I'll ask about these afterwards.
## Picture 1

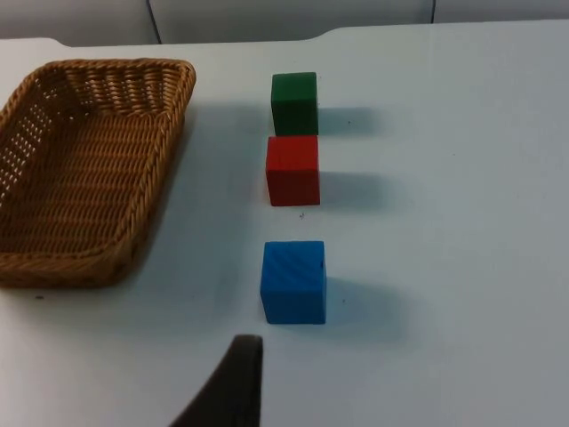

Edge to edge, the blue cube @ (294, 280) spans 0.05 m.
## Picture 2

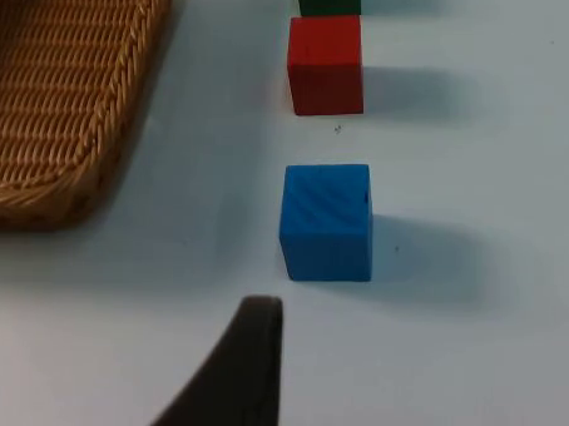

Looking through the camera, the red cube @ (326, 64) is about 0.50 m away.
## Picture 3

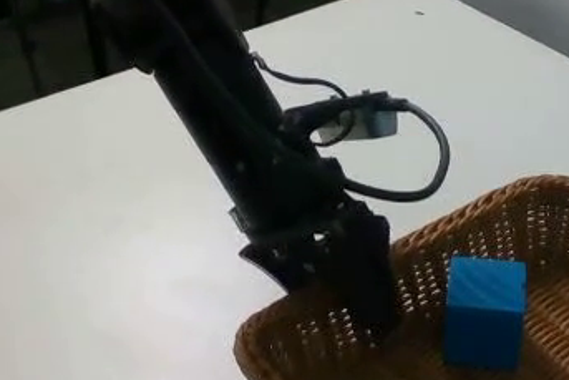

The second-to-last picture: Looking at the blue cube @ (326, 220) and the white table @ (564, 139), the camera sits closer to the blue cube.
